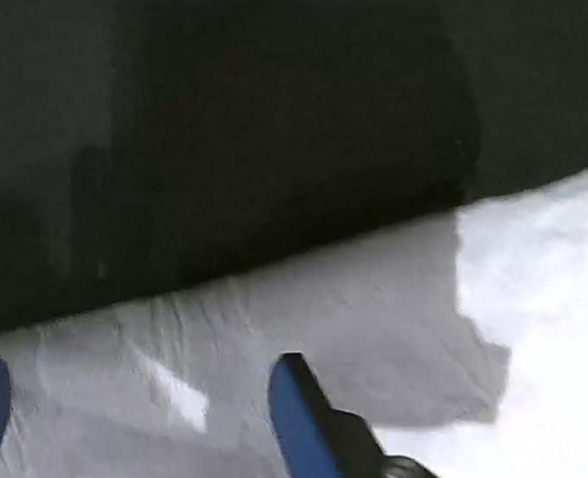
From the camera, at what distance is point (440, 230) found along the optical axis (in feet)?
0.484

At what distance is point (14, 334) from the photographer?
0.546ft

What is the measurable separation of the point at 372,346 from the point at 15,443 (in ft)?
0.424

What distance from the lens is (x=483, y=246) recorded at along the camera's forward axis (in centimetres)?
14.4

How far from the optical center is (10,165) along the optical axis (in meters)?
0.170

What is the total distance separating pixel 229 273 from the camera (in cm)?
15.8

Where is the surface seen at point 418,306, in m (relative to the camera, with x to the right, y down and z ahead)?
(0.036, 0.018, 0.147)

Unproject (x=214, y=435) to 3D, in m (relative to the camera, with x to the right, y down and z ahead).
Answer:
(-0.022, 0.059, 0.153)

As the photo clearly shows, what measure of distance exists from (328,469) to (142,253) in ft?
0.333

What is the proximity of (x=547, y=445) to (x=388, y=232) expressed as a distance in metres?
0.078

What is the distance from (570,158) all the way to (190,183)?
4.47 inches

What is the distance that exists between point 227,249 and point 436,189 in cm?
6.3

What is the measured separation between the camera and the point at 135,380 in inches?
6.27

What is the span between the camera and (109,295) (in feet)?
0.535

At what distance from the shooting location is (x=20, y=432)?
0.164 metres

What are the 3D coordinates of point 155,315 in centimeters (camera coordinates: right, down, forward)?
(-4.2, 2.4, 16.1)

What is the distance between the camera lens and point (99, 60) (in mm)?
163

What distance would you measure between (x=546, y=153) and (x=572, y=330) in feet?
0.155
